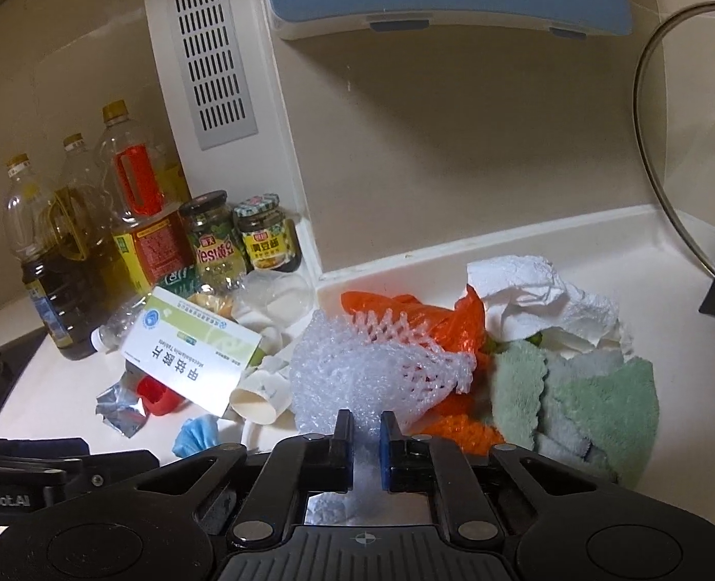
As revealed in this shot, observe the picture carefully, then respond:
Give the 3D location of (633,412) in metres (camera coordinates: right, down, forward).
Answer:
(0.155, 0.064, 0.167)

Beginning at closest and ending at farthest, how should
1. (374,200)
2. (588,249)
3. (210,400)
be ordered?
(210,400)
(374,200)
(588,249)

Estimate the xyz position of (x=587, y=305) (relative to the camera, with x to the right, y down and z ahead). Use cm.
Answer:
(16.1, 0.7, 23.6)

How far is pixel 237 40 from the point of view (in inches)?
16.18

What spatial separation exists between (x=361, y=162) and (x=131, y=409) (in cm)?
29.4

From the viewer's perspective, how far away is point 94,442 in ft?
0.912

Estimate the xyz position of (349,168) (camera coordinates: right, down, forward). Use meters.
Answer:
(-0.007, -0.100, 0.305)

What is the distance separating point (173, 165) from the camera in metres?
0.478

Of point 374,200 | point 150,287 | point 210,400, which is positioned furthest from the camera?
point 150,287

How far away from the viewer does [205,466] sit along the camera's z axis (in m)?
0.076

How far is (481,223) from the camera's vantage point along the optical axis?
354 mm

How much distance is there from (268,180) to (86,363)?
35.1cm

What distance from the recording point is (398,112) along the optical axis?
29.1 centimetres

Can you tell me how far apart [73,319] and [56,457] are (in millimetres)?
303

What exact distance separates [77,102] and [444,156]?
1.772 feet

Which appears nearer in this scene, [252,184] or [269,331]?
[269,331]

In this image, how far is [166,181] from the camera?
0.464m

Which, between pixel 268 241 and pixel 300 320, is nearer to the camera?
pixel 300 320

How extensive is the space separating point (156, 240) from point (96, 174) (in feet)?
0.554

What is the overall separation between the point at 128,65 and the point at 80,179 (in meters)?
0.181

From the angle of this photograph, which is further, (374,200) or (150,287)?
(150,287)

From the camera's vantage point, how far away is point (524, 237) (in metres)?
0.357

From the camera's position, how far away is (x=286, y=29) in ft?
0.682
